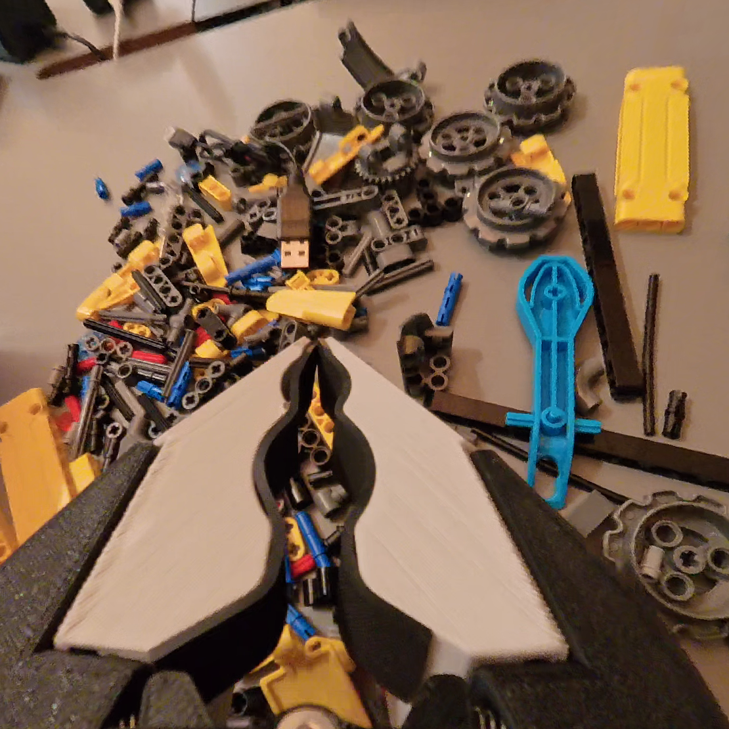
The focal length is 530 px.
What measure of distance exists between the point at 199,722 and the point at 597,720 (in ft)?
0.141

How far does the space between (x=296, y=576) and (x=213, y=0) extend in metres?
0.393

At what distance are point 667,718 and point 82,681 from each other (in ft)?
0.214

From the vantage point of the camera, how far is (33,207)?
0.298m

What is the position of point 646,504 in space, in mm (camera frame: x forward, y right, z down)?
(159, 80, 42)

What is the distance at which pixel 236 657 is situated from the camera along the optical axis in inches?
2.59

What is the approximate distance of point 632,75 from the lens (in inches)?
10.28

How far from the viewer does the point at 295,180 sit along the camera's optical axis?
0.240 m

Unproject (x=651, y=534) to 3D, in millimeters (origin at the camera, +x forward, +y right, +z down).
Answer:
(154, 79, 49)

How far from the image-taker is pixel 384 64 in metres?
0.294

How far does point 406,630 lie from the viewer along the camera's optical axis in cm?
6.5

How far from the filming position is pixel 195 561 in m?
0.071

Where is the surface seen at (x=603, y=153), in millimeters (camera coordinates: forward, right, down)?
(250, 101, -89)

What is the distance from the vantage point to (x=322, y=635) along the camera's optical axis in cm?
16.1

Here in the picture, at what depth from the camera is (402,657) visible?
6.7 centimetres
